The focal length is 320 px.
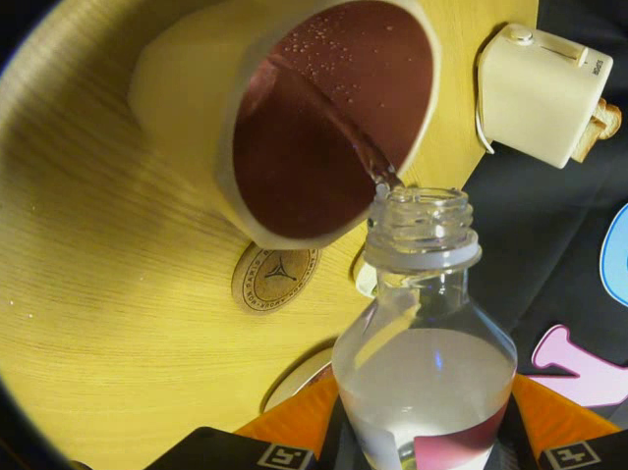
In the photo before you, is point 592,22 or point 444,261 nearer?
point 444,261

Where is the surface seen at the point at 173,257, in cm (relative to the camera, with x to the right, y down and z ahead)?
(-8.3, 1.4, 17.4)

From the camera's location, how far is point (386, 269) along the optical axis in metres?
0.083

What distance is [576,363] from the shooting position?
1.455 ft

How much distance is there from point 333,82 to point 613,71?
3.102 ft

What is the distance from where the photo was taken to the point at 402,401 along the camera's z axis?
77mm

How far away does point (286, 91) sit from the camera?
0.417 ft

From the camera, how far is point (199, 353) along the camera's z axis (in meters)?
0.228

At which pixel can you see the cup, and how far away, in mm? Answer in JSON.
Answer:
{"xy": [330, 113], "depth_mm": 118}

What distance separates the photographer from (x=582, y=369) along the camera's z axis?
1.421 feet

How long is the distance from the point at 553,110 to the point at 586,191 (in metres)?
0.370

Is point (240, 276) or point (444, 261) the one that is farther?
point (240, 276)

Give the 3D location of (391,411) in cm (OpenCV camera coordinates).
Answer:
(1.8, 5.8, 7.8)

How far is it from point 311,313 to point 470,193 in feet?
1.571

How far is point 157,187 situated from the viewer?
0.146 meters

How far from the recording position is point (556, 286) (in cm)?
49.8

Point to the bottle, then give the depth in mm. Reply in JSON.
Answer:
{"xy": [424, 363], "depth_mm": 78}

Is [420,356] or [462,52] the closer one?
[420,356]

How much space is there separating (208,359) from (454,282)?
229 mm
